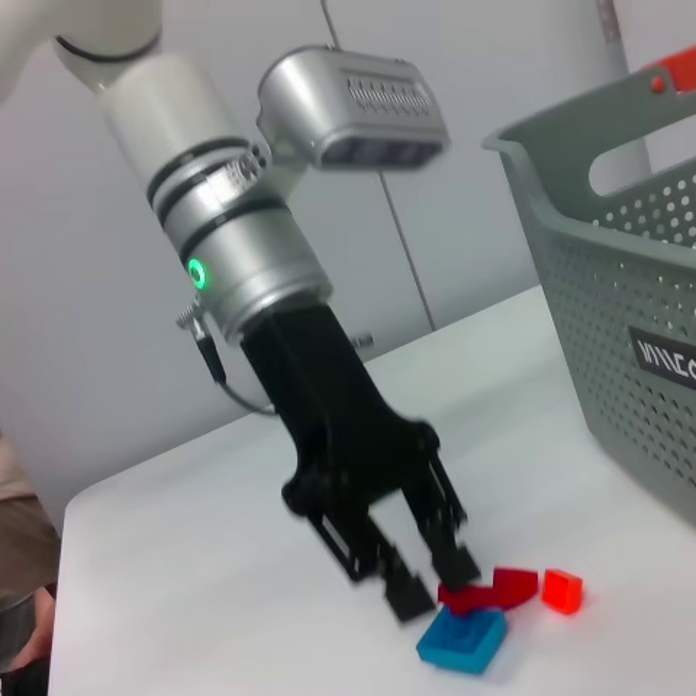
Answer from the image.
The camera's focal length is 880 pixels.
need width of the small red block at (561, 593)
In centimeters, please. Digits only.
1.9
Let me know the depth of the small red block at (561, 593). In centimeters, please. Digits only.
41.7
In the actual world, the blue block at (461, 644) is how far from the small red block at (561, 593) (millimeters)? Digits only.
53
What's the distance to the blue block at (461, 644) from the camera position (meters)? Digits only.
0.409
